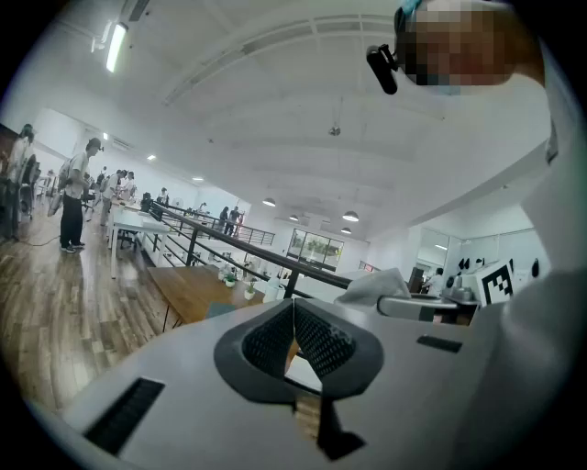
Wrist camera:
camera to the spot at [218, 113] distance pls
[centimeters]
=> ~239.8 cm
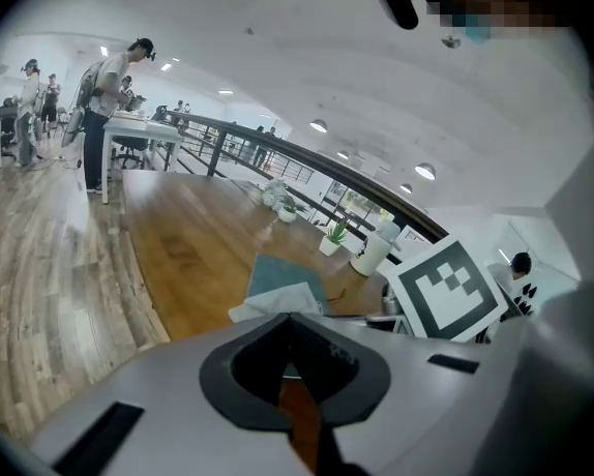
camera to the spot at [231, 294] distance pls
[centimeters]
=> ~20.3 cm
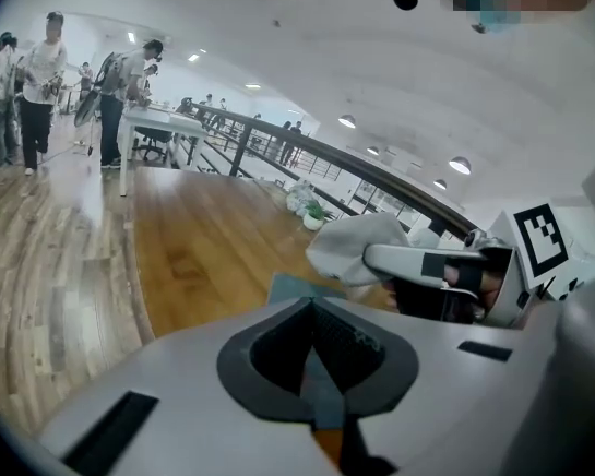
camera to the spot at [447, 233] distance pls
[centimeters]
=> ~46.8 cm
